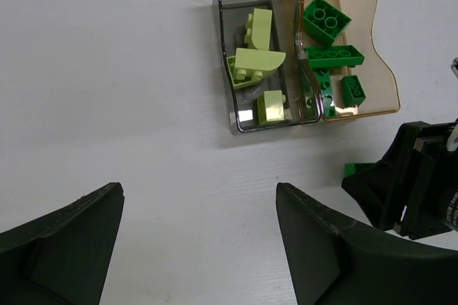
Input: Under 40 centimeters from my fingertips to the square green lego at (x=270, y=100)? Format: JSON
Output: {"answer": true}
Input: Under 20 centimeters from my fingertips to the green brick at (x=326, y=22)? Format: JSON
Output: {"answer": false}
